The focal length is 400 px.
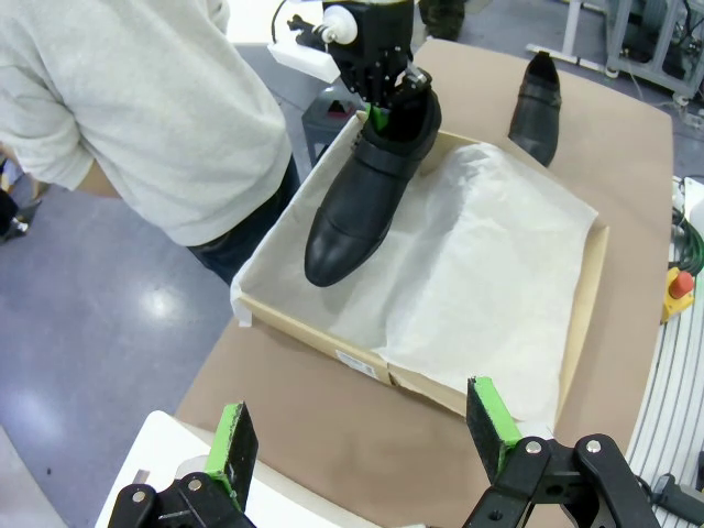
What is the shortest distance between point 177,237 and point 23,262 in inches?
98.67

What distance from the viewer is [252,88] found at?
64.5cm

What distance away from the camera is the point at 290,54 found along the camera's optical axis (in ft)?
1.032

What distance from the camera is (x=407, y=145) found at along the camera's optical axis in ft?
1.357

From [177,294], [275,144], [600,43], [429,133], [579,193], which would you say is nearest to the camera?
[429,133]

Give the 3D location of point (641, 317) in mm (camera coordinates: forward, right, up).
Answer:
(475, 424, -69)

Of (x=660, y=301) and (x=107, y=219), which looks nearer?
(x=660, y=301)

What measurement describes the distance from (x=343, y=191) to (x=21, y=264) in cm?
296.8

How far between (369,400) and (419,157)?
310 millimetres

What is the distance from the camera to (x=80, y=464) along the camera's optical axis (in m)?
1.483

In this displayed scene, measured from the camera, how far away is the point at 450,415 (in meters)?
0.475

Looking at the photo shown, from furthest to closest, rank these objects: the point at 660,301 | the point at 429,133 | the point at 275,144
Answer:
the point at 275,144
the point at 660,301
the point at 429,133

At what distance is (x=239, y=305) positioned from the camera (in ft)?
1.694

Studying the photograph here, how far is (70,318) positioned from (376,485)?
7.133ft

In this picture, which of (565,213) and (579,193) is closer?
(565,213)

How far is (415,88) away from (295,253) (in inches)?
11.29

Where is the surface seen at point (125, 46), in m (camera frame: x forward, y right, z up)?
(0.420, -0.307, 0.303)

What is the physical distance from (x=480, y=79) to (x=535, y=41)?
6.434 ft

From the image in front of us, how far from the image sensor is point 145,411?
1558 millimetres

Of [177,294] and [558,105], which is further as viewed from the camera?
[177,294]

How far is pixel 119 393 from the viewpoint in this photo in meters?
1.621

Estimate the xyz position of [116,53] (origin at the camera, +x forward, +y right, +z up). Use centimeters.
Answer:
(41.4, -31.7, 29.1)

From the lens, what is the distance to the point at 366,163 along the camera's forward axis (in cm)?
42.0
